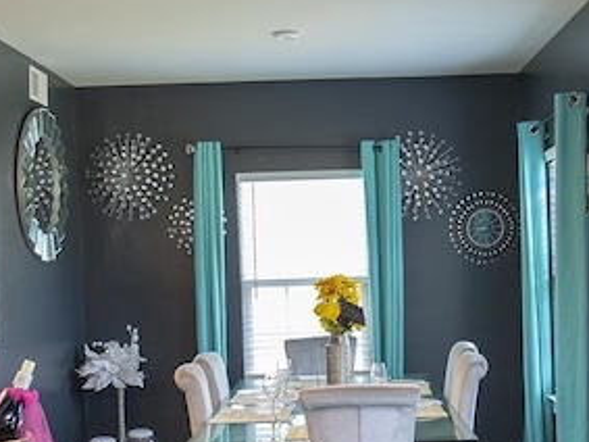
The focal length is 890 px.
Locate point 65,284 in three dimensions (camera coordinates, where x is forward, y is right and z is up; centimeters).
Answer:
(578, -144, -41)

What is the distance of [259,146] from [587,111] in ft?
8.11

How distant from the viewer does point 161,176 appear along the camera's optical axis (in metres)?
6.13

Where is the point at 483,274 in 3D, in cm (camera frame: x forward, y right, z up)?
(596, 129, -36)

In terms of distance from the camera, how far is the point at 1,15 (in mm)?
4456

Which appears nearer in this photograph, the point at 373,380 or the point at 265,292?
the point at 373,380

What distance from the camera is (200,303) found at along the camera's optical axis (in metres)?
5.85

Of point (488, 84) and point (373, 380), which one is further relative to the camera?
point (488, 84)

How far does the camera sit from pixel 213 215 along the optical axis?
5.90 metres

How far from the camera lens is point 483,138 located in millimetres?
6000

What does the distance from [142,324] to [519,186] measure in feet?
8.88

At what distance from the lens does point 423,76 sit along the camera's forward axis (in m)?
6.03

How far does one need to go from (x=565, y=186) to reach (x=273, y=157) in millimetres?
2304

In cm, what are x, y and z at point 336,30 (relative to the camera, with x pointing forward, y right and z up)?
(482, 23, 101)

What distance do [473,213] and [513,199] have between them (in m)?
0.29

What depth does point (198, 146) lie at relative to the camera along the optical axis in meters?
5.96

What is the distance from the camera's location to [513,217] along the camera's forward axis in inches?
234

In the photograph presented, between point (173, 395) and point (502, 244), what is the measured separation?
96.9 inches

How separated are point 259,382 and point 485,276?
1.81 meters

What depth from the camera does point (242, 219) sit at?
19.9ft

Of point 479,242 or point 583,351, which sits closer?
point 583,351
